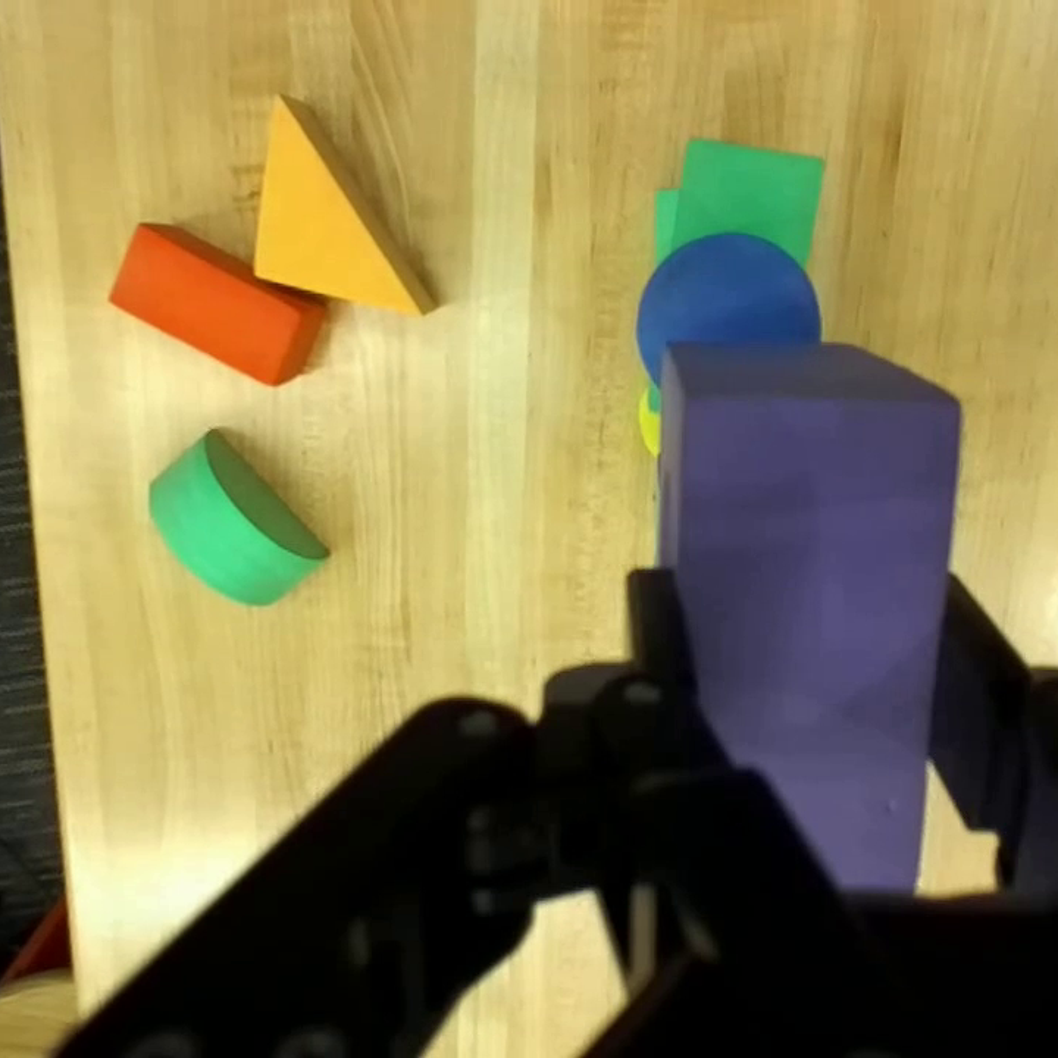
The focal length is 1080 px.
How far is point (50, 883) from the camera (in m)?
1.482
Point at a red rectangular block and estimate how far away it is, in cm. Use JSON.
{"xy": [191, 291], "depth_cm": 44.8}
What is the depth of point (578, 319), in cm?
48.7
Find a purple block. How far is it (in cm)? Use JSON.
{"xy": [813, 435], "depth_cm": 15.1}
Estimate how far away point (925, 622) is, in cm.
15.6
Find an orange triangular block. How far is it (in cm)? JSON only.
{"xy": [322, 240], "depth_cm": 44.3}
